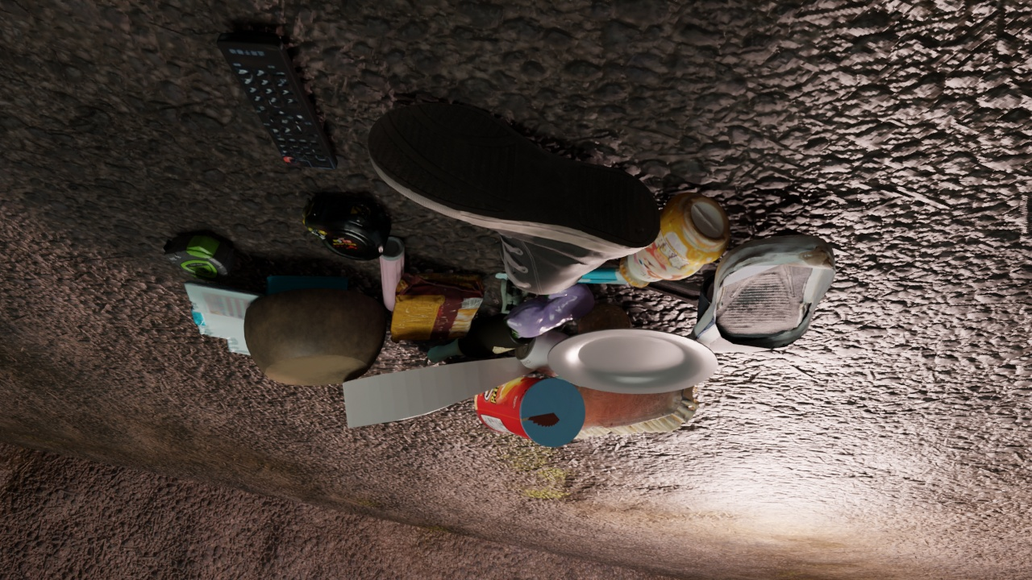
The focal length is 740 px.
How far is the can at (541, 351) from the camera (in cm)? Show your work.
Edge pixels: (556, 330), (542, 375)
Physical size ≈ 5.8 cm
Size in pixels = √((556 - 542)² + (375 - 330)²) = 47 px
Depth = focal length × physical size / size in pixels = 740 × 5.8 / 47 = 91.3 cm
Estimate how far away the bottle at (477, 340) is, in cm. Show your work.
Edge pixels: (427, 360), (515, 331)
Physical size ≈ 11.6 cm
Size in pixels = √((515 - 427)² + (360 - 331)²) = 93 px
Depth = focal length × physical size / size in pixels = 740 × 11.6 / 93 = 92.3 cm
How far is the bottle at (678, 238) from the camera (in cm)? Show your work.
Edge pixels: (709, 197), (637, 287)
Physical size ≈ 9.9 cm
Size in pixels = √((709 - 637)² + (287 - 197)²) = 115 px
Depth = focal length × physical size / size in pixels = 740 × 9.9 / 115 = 63.7 cm
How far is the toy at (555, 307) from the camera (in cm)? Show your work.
Edge pixels: (509, 327), (591, 292)
Physical size ≈ 9.5 cm
Size in pixels = √((591 - 509)² + (327 - 292)²) = 89 px
Depth = focal length × physical size / size in pixels = 740 × 9.5 / 89 = 79.0 cm
